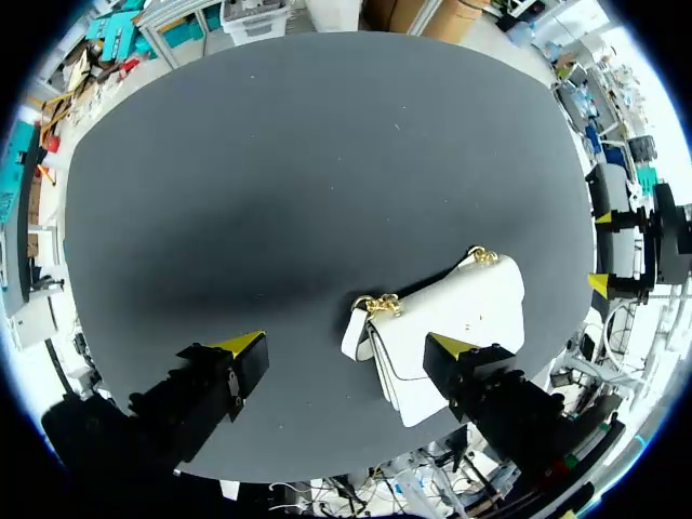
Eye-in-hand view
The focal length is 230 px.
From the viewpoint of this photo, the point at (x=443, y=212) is 25.5 cm away.
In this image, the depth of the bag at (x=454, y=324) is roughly 19.9 cm.
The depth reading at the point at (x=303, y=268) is 23.0 cm.
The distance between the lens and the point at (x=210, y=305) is 21.4 cm.
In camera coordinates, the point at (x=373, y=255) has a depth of 24.2 cm.
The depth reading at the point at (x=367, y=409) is 25.2 cm.
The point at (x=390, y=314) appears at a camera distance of 20.3 cm.
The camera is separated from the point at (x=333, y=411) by 24.4 cm.
